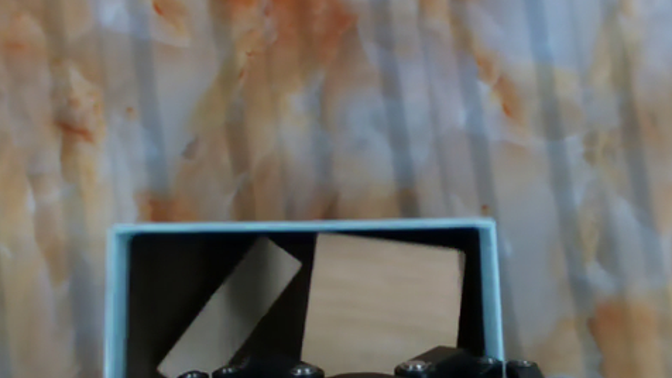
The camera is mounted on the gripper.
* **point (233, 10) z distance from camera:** 32 cm
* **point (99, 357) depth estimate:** 30 cm
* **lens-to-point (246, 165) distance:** 31 cm
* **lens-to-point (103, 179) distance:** 31 cm
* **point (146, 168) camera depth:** 31 cm
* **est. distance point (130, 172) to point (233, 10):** 9 cm
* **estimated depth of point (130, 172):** 31 cm
